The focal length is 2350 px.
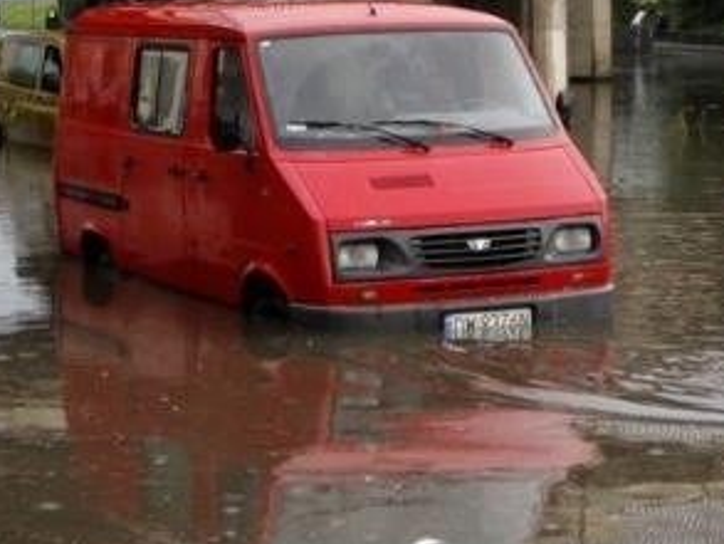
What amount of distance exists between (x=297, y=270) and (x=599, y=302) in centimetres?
188

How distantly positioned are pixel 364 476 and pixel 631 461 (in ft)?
4.03

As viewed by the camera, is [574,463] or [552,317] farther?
[552,317]

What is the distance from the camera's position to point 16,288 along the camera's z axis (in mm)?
17256

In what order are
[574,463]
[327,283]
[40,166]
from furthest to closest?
[40,166]
[327,283]
[574,463]

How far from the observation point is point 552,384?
12.6m

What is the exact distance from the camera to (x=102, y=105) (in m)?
16.9

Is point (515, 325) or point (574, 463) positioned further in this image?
point (515, 325)

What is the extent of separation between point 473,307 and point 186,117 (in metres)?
2.69

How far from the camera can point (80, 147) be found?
17509mm

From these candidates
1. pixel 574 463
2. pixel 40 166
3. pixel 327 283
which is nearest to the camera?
pixel 574 463

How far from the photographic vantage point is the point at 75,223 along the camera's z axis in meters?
17.8

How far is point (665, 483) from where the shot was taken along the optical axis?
1000cm

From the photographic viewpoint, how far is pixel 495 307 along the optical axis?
13.8m

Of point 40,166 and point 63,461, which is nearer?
point 63,461

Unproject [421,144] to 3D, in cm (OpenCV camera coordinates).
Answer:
(36, -77, 1417)

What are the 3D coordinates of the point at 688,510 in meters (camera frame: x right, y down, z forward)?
(1.29, 0.94, 9.41)

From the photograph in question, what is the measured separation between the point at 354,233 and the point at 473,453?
3.11 metres

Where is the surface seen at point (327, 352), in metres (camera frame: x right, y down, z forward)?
(-0.20, 0.46, 13.42)

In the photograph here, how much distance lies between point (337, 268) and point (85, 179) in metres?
4.48

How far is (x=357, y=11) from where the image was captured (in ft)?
49.9

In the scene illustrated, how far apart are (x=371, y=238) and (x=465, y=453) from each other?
312cm

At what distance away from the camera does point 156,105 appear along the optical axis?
52.1ft
